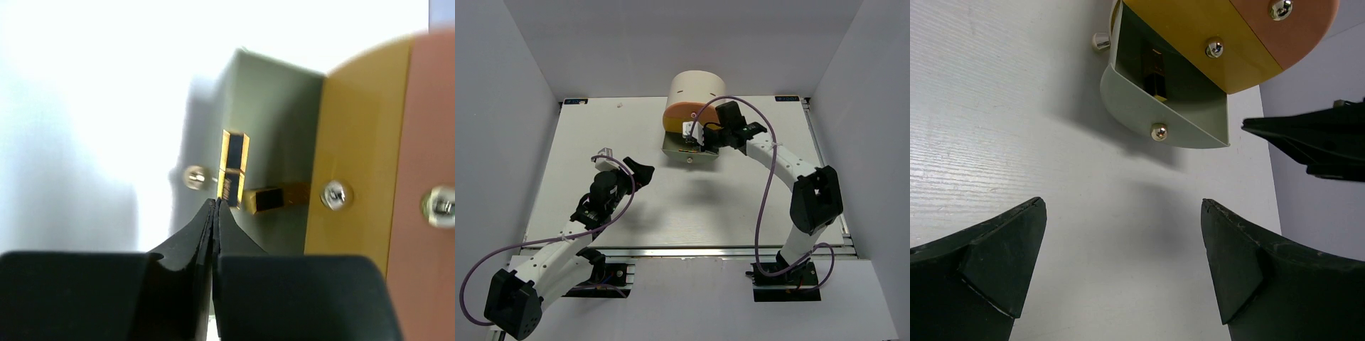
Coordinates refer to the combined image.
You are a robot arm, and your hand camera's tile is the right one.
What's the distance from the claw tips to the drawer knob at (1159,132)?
0.206 meters.
